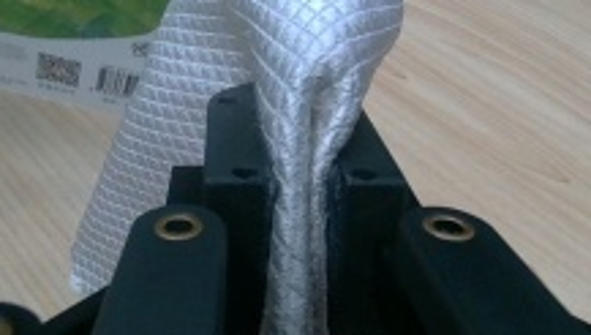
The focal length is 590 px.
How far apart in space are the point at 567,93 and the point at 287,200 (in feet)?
1.051

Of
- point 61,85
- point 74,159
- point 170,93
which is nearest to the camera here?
point 170,93

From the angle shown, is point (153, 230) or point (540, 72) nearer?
point (153, 230)

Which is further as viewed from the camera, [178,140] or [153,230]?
[178,140]

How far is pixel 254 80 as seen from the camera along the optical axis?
3.74 inches

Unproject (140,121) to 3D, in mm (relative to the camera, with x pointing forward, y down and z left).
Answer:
(130, -10, 35)

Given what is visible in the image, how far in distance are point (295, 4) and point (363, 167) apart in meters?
0.027

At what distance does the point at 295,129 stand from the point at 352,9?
0.81 inches

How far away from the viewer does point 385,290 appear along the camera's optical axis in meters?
0.079

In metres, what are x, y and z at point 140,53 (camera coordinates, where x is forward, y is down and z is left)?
(0.188, -0.038, 0.051)

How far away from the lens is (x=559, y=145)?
1.086 ft

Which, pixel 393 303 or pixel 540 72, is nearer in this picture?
pixel 393 303

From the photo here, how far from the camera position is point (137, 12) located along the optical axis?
17.8cm

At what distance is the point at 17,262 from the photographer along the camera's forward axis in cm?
24.2

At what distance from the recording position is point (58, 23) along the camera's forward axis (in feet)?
0.576

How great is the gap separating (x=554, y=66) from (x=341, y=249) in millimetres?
335

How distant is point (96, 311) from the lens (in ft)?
0.224

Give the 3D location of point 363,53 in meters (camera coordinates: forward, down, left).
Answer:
(0.090, -0.017, -0.010)

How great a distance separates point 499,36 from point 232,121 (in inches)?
13.17

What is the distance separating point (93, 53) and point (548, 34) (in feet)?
1.024

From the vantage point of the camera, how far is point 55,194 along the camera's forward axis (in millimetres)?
266

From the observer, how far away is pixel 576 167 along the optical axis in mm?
322

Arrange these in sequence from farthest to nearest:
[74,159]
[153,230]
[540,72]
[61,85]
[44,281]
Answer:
[540,72] > [74,159] > [44,281] > [61,85] > [153,230]
